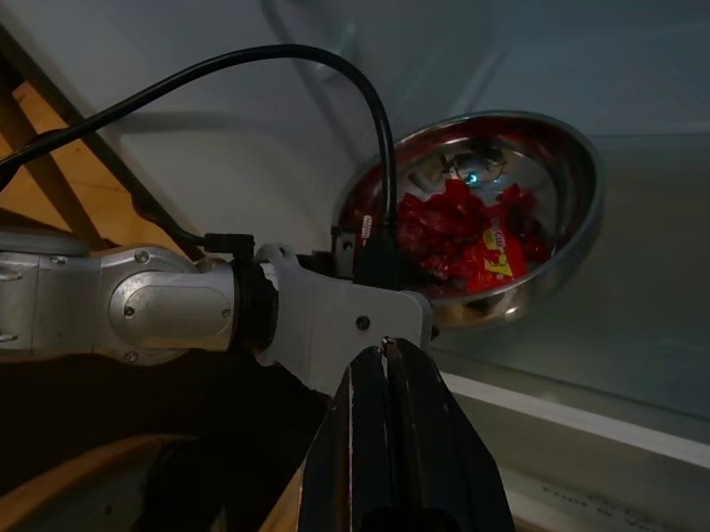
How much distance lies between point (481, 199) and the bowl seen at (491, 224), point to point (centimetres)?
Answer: Approx. 2.4 centimetres.
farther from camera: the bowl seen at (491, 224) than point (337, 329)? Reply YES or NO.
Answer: YES.
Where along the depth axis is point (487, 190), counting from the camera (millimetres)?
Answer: Approx. 357 millimetres.
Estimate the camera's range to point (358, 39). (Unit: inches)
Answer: Approx. 15.3 inches.
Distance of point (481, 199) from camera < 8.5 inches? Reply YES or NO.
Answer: NO.
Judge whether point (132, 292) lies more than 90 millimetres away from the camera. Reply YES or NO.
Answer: YES.
